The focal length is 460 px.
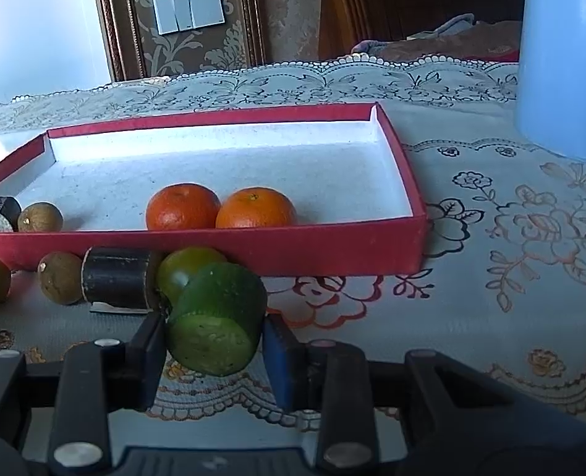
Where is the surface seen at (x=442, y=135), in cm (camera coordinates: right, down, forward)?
(13.6, -8.8, 39.0)

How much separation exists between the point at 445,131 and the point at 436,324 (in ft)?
0.831

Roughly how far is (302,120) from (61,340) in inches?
10.24

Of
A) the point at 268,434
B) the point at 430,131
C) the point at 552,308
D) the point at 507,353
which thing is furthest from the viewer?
the point at 430,131

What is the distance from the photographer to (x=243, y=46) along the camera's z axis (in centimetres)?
107.0

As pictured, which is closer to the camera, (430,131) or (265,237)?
(265,237)

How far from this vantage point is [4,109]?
2.171 feet

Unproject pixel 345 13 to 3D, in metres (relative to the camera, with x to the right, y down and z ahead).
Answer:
(0.163, -0.605, 1.150)

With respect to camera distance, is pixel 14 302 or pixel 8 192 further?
pixel 8 192

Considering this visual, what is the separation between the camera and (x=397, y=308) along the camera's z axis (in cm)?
21.2

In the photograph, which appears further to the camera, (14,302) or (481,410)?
(14,302)

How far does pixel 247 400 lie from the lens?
0.171 meters

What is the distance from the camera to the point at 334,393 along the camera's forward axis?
7.8 cm

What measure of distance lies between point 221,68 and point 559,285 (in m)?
0.997

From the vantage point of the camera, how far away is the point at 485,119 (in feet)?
1.396

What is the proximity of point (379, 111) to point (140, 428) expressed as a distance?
29.0cm

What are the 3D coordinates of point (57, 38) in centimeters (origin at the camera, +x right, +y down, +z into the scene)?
(-49.1, -42.8, 82.1)

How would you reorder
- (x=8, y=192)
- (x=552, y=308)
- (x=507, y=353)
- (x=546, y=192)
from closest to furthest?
(x=507, y=353) → (x=552, y=308) → (x=546, y=192) → (x=8, y=192)

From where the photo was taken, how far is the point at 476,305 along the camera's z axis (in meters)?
0.207

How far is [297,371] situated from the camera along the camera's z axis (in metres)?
0.099

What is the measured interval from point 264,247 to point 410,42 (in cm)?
115.0

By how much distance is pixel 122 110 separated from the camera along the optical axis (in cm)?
54.5

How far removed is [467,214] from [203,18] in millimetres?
904
